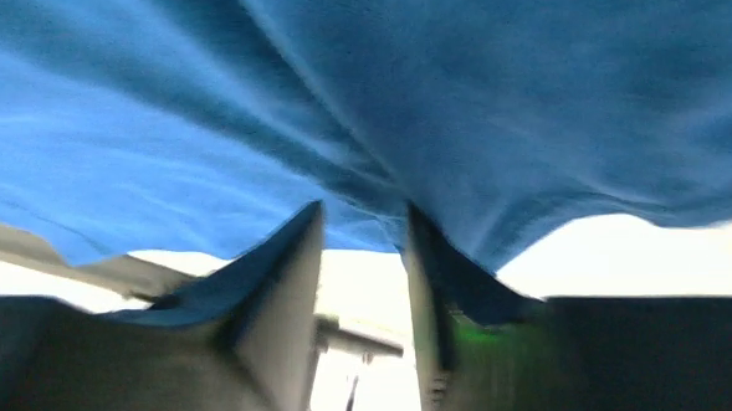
so is the blue cloth @ column 515, row 46 left of the tool tip or what

No

